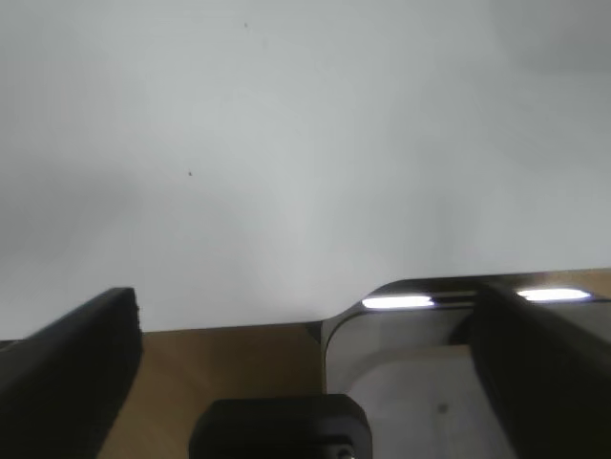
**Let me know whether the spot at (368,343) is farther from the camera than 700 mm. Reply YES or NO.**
NO

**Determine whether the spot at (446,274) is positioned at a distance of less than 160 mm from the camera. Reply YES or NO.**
NO

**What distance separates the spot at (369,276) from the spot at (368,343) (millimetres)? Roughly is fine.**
39 mm

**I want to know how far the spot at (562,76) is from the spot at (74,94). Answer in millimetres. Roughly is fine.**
291 mm

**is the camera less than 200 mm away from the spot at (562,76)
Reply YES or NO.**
NO

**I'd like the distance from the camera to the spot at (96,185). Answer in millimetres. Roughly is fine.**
289 mm

